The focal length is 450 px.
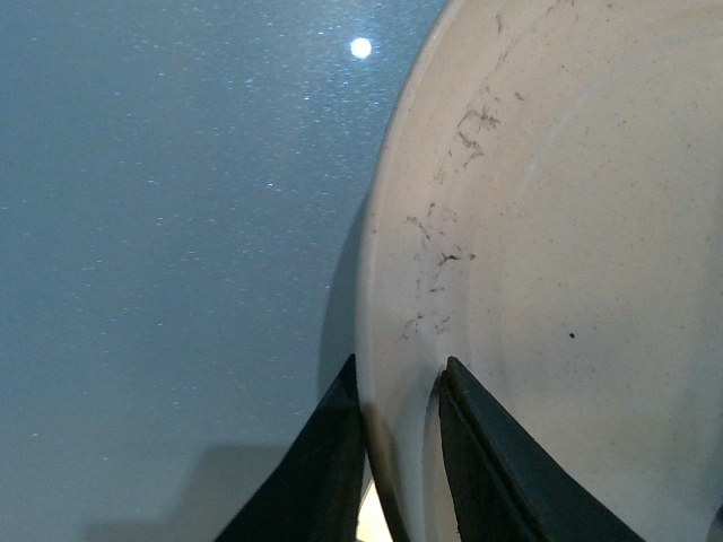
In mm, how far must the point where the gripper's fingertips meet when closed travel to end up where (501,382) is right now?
25

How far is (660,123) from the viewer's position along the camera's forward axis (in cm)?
11.5

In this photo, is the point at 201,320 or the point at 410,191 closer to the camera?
the point at 410,191

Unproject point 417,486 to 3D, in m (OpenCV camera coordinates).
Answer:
(0.012, 0.043, 0.093)

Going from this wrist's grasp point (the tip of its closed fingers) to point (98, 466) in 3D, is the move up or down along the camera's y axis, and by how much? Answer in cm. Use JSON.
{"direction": "down", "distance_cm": 2.7}

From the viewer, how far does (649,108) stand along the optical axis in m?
0.12

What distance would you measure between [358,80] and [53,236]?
0.292 feet

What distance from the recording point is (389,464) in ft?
0.26

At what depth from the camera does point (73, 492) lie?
11.3 cm

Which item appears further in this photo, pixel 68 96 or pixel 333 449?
pixel 68 96

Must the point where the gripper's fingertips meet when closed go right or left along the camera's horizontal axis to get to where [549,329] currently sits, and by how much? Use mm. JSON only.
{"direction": "right", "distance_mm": 37}

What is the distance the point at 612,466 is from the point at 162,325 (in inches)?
4.69

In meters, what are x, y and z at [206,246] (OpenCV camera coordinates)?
(-0.040, -0.008, 0.117)

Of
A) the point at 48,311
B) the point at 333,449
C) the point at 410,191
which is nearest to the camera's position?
the point at 333,449

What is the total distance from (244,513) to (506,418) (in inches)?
1.80

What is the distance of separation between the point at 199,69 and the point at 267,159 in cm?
3.0

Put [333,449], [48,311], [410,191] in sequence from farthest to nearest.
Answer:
[48,311], [410,191], [333,449]

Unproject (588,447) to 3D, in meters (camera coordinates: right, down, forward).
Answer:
(0.056, 0.042, 0.110)

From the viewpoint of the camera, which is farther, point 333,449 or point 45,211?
point 45,211

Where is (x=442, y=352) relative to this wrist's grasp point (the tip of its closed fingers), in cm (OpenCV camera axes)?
(0.9, -0.4, 0.0)

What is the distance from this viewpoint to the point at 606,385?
0.364 feet

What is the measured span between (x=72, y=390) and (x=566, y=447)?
0.12 m

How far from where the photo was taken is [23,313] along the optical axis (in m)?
0.11

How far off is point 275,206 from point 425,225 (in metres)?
0.04

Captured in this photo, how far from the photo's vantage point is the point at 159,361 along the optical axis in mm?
115

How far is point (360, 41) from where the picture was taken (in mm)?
121

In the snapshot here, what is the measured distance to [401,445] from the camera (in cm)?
8.8
